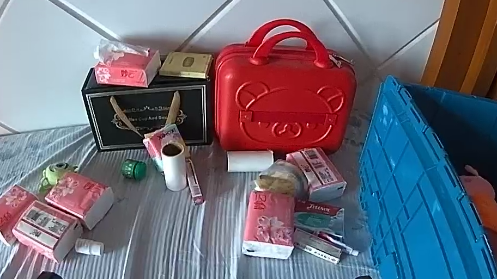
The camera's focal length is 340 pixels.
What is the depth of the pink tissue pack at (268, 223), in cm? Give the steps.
Physical size ≈ 8.5 cm
Endpoints: (245, 222), (292, 226)
Size in pixels = √((292 - 245)² + (226 - 222)²) = 47 px
Distance = focal length × physical size / size in pixels = 340 × 8.5 / 47 = 61.5 cm
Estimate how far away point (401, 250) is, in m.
0.394
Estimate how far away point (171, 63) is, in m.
0.709
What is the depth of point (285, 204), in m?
0.605
